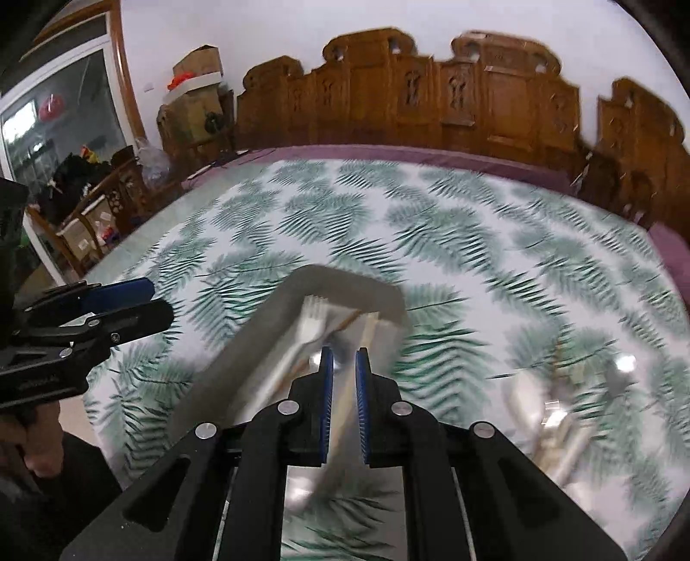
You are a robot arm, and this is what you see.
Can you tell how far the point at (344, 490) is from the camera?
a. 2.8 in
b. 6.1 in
b
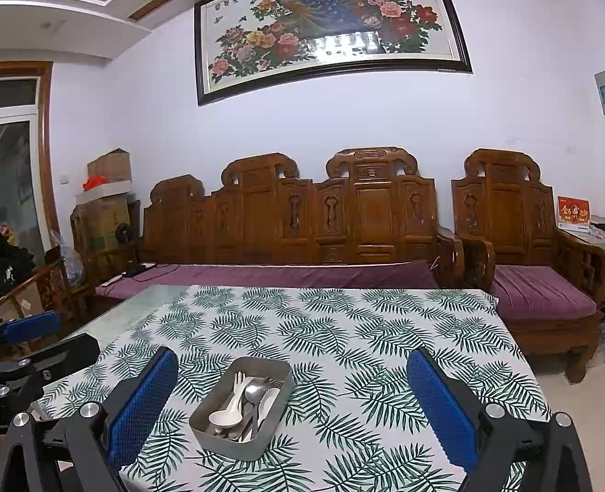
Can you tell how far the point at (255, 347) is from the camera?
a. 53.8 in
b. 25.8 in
b
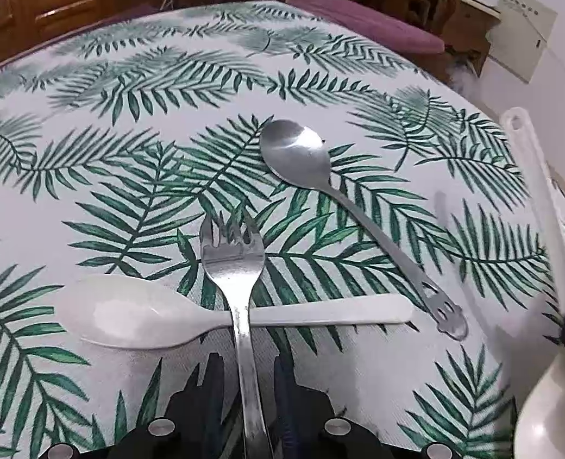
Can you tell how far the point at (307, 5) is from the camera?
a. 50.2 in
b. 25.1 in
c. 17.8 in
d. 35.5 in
d
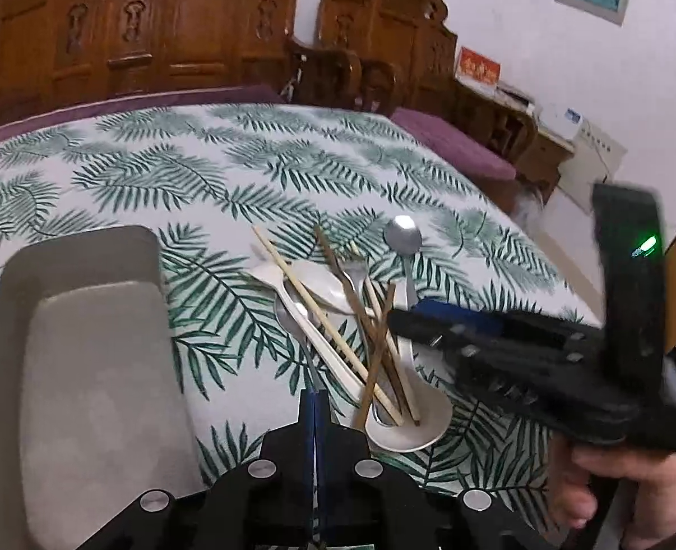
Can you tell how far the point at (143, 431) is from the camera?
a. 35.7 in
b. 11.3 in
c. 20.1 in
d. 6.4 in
d
